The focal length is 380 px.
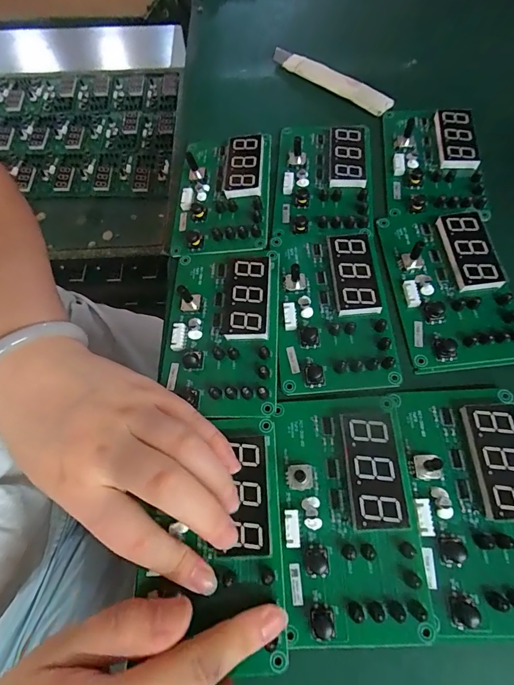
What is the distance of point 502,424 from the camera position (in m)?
0.220

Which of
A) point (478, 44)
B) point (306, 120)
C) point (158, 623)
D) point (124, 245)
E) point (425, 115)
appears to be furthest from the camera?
point (124, 245)

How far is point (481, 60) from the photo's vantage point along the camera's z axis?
1.738 feet

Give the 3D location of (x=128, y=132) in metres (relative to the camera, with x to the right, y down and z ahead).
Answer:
(-0.282, -0.466, 0.825)

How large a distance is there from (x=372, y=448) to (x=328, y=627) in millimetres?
87

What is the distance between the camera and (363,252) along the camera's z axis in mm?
266

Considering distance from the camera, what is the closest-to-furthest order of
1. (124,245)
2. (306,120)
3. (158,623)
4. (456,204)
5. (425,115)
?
(158,623)
(456,204)
(425,115)
(306,120)
(124,245)

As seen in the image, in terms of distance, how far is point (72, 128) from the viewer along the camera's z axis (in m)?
0.832

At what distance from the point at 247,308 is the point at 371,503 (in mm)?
136

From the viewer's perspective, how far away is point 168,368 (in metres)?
0.258

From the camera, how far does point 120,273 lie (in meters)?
0.797

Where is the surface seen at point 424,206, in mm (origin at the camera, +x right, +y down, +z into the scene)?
(129, -106, 288)

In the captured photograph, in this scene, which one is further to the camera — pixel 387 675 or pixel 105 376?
pixel 387 675

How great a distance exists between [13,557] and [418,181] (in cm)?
38.5

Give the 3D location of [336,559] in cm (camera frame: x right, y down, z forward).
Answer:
(4.2, 11.3, 20.9)

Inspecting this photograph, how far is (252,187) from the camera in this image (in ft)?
0.954

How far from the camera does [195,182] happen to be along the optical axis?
1.028ft

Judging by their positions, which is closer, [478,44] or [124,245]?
[478,44]

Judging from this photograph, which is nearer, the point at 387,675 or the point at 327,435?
the point at 327,435

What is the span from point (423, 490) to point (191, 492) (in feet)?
0.433

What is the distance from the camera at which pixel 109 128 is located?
831mm

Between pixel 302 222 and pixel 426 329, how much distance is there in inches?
4.60
